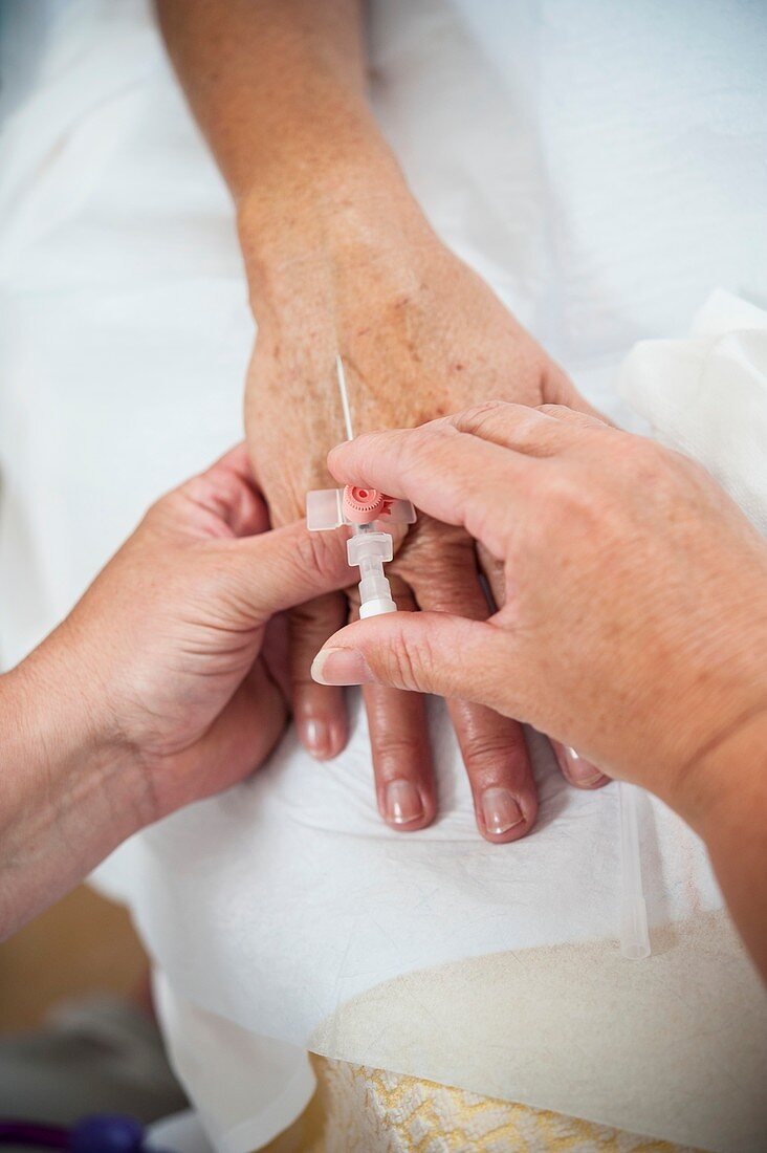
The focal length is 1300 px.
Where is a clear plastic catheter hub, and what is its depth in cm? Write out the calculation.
Pixel: (365, 535)
Edge pixels: (345, 487), (391, 611)
Size in the image = sqrt((391 - 345)**2 + (611 - 487)**2) = 132 px
Real size ~ 3.3 cm
Depth = focal length * real size / size in the image = 1300 * 3.3 / 132 = 32.5 cm
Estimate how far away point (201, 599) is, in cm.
35.4
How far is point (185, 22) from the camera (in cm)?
46.0
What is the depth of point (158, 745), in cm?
37.7
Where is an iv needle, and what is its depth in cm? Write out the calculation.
Pixel: (344, 398)
Edge pixels: (338, 356), (351, 439)
Size in the image = sqrt((351 - 338)**2 + (439 - 356)**2) = 84 px
Real size ~ 2.5 cm
Depth = focal length * real size / size in the image = 1300 * 2.5 / 84 = 38.7 cm
